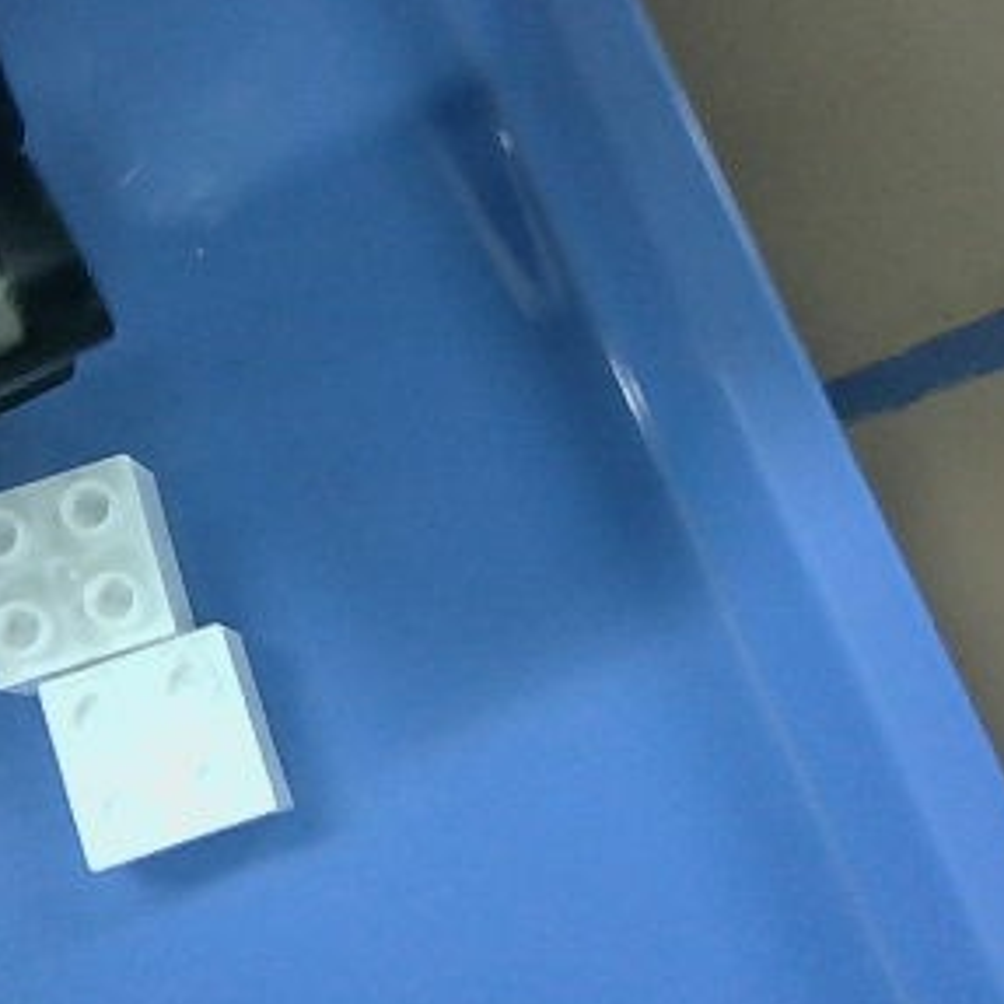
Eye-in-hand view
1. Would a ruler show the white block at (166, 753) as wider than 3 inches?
no
